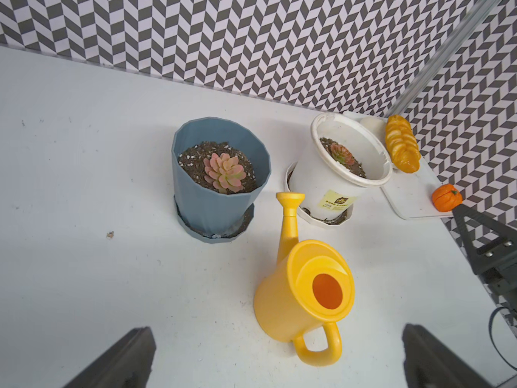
How wide is the blue-grey pot at (211, 212), so I know how far to open the claw in centimeters? Answer in JSON.
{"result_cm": 14}
Give the depth of the yellow watering can at (304, 295) relative to the camera. Give it in centimeters. Answer in JSON.
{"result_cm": 28}
How far apart, point to point, are the blue-grey pot at (211, 212) and the pink succulent at (224, 171) in centimeters? Answer in JSON.
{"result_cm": 6}
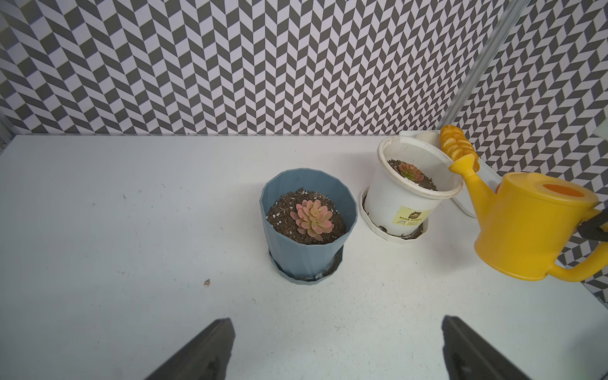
Give the depth of the long spout at (482, 194) relative to the camera. Give it in centimeters. Answer in JSON.
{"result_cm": 34}
How far apart, point to point, are the blue-grey pot at (302, 260) and the yellow watering can at (530, 217) in centimeters? Answer in JSON.
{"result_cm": 30}
